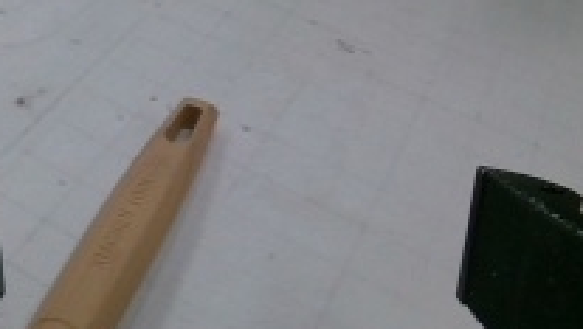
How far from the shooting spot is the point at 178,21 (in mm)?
279

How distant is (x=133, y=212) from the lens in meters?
0.19

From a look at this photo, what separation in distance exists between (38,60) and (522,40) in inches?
9.10

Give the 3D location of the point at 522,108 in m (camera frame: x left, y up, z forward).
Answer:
(-0.098, 0.025, 0.290)

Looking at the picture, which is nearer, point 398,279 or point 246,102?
point 398,279

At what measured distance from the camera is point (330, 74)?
0.910 feet

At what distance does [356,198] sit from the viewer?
235 millimetres

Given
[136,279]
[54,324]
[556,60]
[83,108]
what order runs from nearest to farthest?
[54,324] → [136,279] → [83,108] → [556,60]

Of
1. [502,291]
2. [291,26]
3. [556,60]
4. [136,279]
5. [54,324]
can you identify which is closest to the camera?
[502,291]

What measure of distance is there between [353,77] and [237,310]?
0.419 ft

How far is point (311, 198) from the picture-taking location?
230 millimetres

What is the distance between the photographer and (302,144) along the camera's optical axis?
0.808ft

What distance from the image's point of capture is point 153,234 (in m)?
0.19

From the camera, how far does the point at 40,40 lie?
0.25 metres

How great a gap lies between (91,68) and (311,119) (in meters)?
0.09

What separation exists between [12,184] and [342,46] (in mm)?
162

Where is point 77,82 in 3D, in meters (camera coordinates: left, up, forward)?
(0.087, 0.034, 0.240)

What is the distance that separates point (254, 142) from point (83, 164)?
6.7 cm

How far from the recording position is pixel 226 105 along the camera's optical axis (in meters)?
0.25

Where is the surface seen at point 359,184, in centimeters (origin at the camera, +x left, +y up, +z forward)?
(-2.4, -0.7, 24.0)

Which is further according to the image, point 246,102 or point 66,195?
point 246,102

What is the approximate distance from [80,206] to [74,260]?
0.04m
